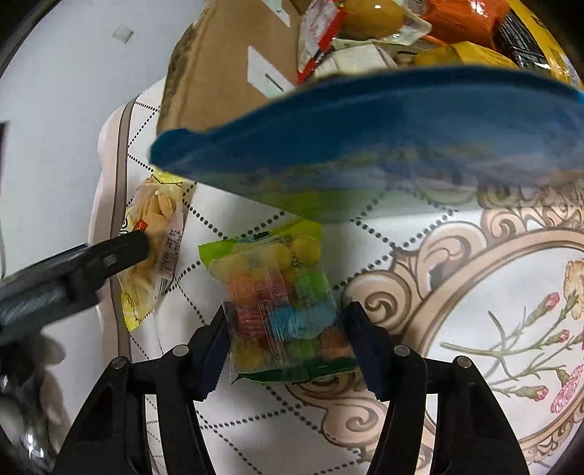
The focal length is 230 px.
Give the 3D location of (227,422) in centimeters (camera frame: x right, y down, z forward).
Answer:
(-4.5, 12.3, 11.9)

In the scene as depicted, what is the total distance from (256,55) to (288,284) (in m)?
0.12

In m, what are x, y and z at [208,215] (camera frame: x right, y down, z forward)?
(-0.057, -0.022, 0.149)

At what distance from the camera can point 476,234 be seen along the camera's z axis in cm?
9.9

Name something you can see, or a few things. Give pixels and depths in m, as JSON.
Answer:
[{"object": "cardboard box", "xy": [219, 69], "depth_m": 0.060}, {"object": "candy bag", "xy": [281, 300], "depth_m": 0.107}]

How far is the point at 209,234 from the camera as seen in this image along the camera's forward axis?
0.15m

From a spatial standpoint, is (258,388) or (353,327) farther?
(258,388)

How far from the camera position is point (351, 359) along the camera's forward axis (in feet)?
0.32

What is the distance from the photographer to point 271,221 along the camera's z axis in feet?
0.45

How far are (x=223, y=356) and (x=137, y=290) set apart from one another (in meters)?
0.11

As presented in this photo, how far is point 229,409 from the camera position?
0.12 meters

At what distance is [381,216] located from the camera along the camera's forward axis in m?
0.12

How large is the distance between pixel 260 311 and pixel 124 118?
0.887 ft

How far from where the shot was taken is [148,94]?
17.1 centimetres

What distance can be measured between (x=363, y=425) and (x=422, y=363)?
0.243 feet

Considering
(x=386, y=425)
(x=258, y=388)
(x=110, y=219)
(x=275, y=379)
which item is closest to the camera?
(x=386, y=425)

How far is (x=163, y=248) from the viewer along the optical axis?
151mm

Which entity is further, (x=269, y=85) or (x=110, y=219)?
(x=110, y=219)
